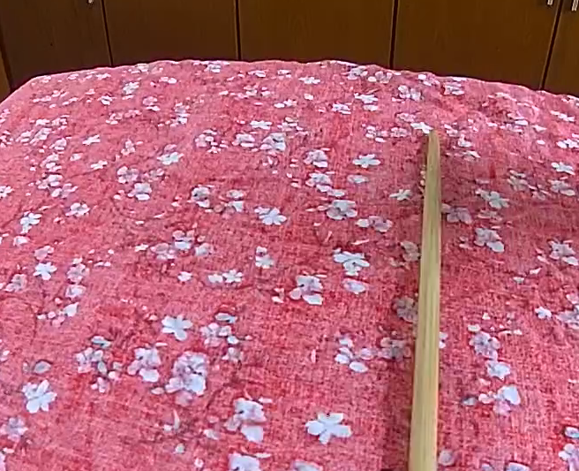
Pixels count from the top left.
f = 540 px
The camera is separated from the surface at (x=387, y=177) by 22.6 centimetres.
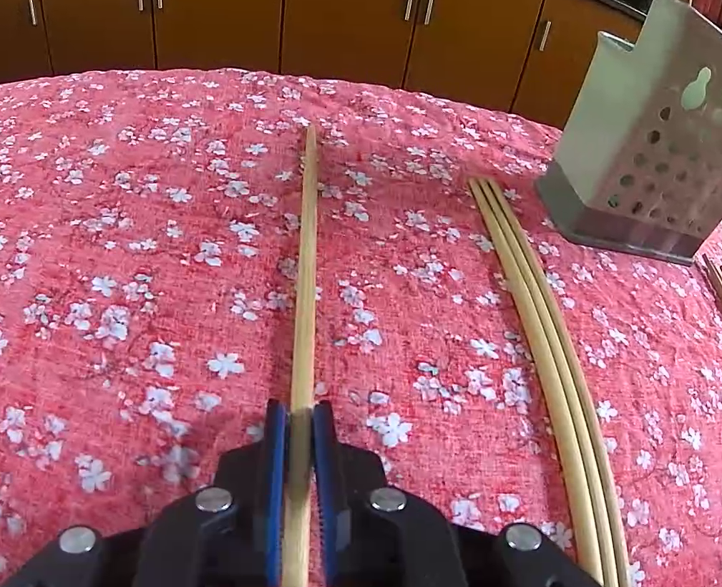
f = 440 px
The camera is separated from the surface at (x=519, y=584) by 5.7 centimetres.
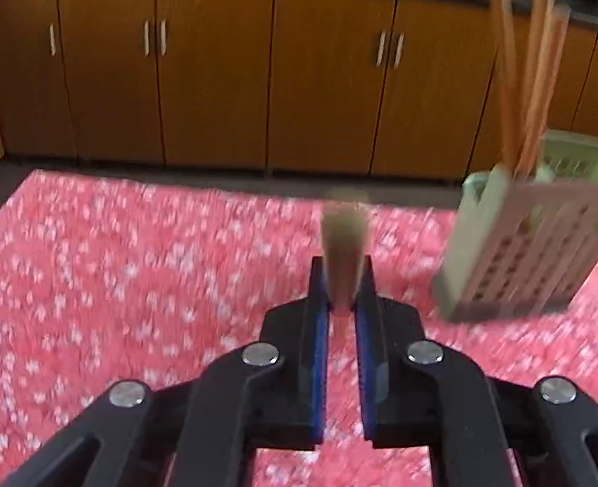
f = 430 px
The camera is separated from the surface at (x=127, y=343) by 29.8 centimetres.
